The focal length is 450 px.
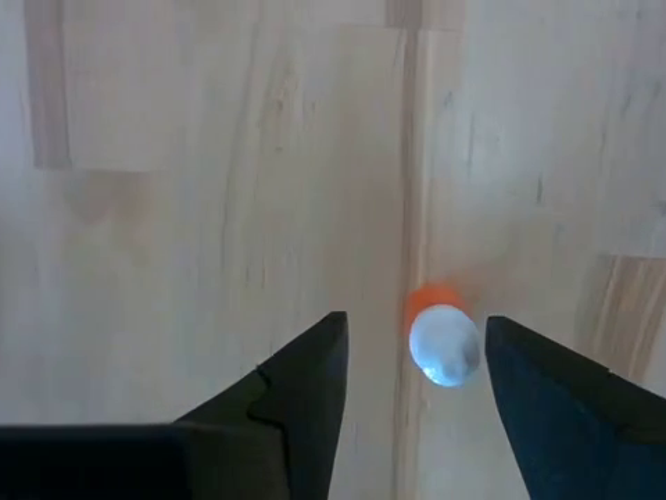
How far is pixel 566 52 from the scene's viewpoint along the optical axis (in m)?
0.129

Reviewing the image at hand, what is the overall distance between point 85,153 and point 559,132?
0.150m

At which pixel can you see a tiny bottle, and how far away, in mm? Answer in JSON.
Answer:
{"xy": [441, 338], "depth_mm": 109}

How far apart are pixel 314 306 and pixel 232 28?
90 millimetres

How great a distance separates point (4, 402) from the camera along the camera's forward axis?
167 millimetres

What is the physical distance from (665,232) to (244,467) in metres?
0.145

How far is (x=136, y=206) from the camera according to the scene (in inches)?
5.98

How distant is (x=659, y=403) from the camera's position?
59 mm

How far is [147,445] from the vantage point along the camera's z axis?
3.7 centimetres

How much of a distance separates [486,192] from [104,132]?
0.122 meters

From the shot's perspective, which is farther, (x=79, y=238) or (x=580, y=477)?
(x=79, y=238)

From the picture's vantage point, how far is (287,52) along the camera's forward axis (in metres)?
0.139

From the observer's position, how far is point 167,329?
156mm

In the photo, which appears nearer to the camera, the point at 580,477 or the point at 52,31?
the point at 580,477

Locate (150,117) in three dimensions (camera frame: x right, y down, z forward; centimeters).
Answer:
(-5.7, -4.2, 14.7)

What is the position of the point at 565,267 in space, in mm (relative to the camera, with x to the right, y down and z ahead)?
(75, 6, 137)

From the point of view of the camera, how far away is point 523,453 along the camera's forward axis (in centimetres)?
8.2

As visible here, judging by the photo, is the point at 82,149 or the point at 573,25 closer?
the point at 573,25
